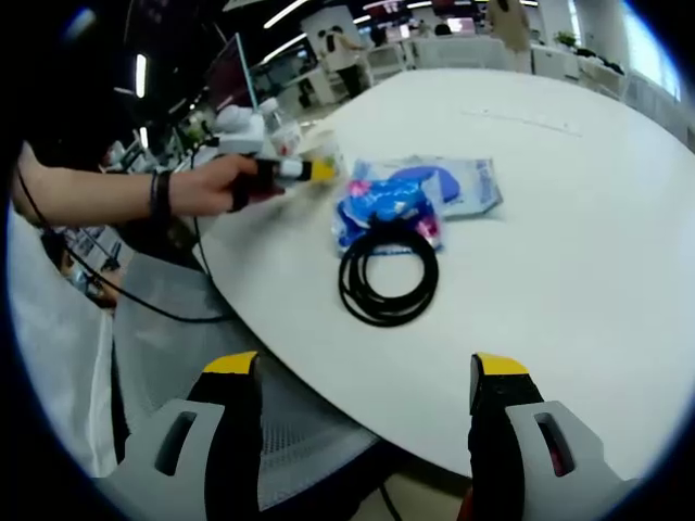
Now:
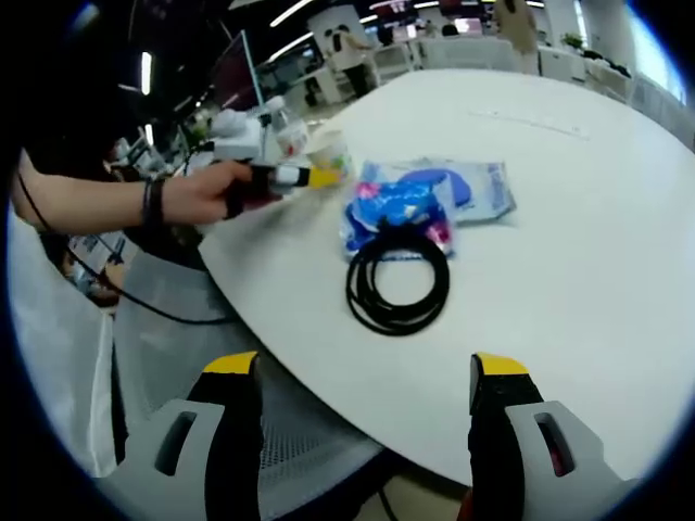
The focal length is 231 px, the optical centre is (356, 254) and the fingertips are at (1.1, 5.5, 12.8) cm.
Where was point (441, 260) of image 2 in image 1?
[429, 253]
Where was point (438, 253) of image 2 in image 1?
[427, 247]
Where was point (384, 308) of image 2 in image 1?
[376, 301]
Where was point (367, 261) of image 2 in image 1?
[358, 255]
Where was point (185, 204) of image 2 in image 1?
[192, 196]
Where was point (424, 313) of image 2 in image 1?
[413, 304]
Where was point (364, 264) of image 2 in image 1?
[355, 259]
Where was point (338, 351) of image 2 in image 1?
[332, 343]
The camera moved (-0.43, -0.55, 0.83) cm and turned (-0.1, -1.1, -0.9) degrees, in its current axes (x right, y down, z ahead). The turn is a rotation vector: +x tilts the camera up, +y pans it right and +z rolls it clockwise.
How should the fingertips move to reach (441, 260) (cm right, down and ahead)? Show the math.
In image 1: (429, 253)
Lens distortion: small
Corrected for the turn = (429, 253) rotated by (0.1, 1.1, 0.9) degrees = (434, 254)
Parallax in x = 434 - 441 = -7 px, too small to triangulate
Estimated depth ≈ 21.3 cm
Right of the camera ≈ 8.1 cm
Down from the camera ≈ 0.5 cm
Offset = (right, down, depth) - fingertips = (8.1, 0.5, 21.3) - (1.1, 5.5, 12.8) = (7.0, -5.0, 8.5) cm
If I closed now, would that point be between the fingertips? no
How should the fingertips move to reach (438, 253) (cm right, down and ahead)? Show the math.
In image 1: (427, 247)
Lens distortion: small
Corrected for the turn = (427, 247) rotated by (0.1, 1.1, 0.9) degrees = (432, 248)
Parallax in x = 432 - 438 = -6 px, too small to triangulate
Estimated depth ≈ 21.7 cm
Right of the camera ≈ 8.0 cm
Down from the camera ≈ -0.1 cm
Offset = (right, down, depth) - fingertips = (8.0, -0.1, 21.7) - (1.1, 5.5, 12.8) = (6.9, -5.6, 8.9) cm
If I closed now, would that point be between the fingertips? no
